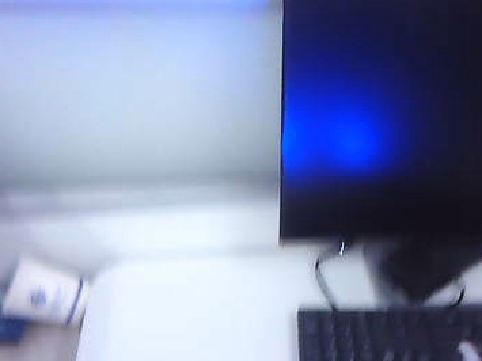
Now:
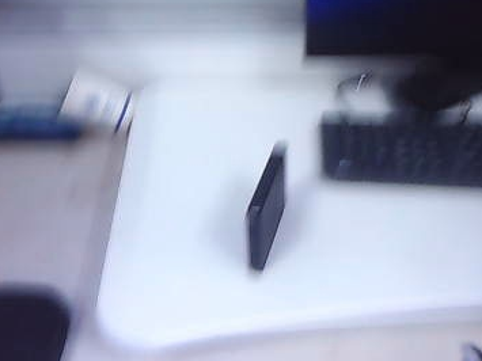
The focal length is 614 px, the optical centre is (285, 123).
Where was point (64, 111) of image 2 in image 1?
[6, 310]
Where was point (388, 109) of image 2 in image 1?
[373, 290]
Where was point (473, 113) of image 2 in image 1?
[468, 294]
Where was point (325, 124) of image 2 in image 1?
[302, 324]
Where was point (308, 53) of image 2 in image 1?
[283, 234]
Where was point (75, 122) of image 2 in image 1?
[19, 319]
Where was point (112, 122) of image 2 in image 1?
[62, 316]
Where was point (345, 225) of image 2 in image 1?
out of view
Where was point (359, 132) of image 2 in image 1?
[341, 337]
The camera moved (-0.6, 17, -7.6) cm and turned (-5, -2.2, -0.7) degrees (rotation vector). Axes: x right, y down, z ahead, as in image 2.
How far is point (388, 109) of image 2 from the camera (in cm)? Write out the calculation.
Same point in image 1: (373, 290)
Lens distortion: small
With the camera's turn undone = (373, 290) rotated by (5, 2.2, 0.7) degrees = (394, 236)
Parallax in y = 236 - 109 = 127 px
Pixels from centre = 236 - 123 = 113 px
Depth = (focal length * move down - pixels from centre * move ahead) / parallax = (614 * 17 - 113 * (-7.6)) / 127 = (10438 - (-858.8)) / 127 = 11296.8 / 127 = 89.0 cm
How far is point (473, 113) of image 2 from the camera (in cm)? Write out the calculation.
Same point in image 1: (468, 294)
Lens distortion: small
With the camera's turn undone = (468, 294) rotated by (5, 2.2, 0.7) degrees = (488, 242)
Parallax in y = 242 - 113 = 129 px
Pixels from centre = 242 - 123 = 119 px
Depth = (focal length * move down - pixels from centre * move ahead) / parallax = (614 * 17 - 119 * (-7.6)) / 129 = (10438 - (-904.4)) / 129 = 11342.4 / 129 = 87.9 cm
